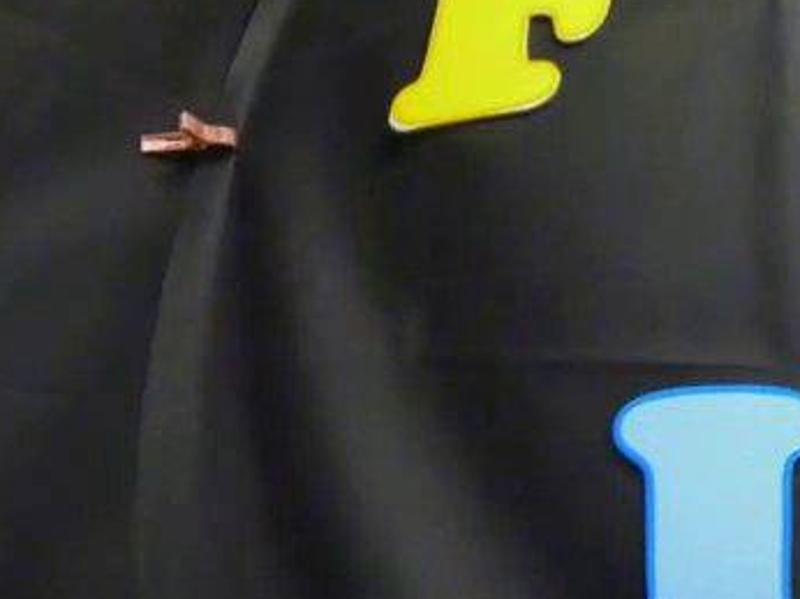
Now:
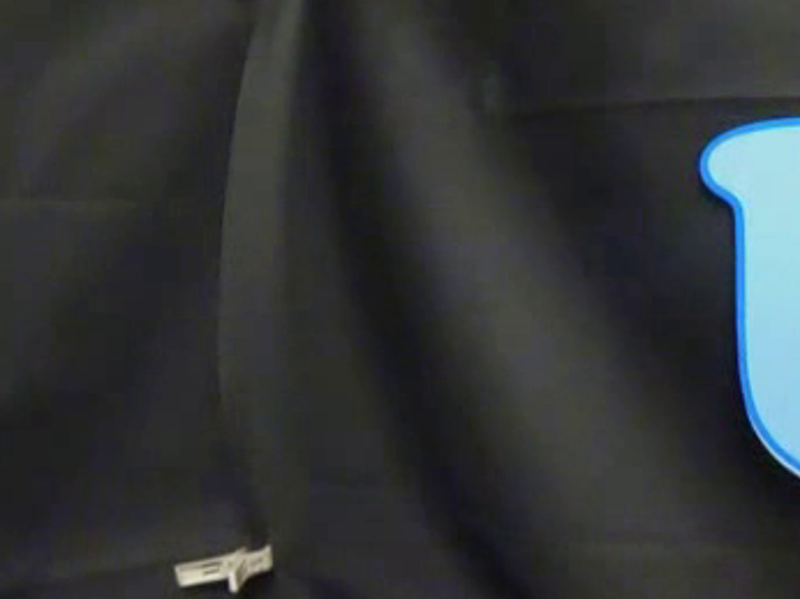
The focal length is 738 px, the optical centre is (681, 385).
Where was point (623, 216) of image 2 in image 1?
[537, 469]
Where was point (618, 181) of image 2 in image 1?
[533, 434]
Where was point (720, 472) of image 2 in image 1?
out of view
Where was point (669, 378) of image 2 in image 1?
out of view
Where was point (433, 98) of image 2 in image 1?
[355, 325]
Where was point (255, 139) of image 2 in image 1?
[177, 340]
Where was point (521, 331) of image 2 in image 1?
[437, 567]
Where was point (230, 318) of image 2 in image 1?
[146, 519]
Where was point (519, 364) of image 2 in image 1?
[435, 597]
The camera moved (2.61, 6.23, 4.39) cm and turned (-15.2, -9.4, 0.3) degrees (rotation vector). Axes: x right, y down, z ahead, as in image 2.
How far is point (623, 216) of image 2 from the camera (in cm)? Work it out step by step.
Same point in image 1: (537, 469)
Lens distortion: too large to triangulate
Depth by eye ≈ 55.1 cm
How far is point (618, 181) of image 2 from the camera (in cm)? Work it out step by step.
Same point in image 1: (533, 434)
Lens distortion: too large to triangulate
Depth by eye ≈ 54.8 cm
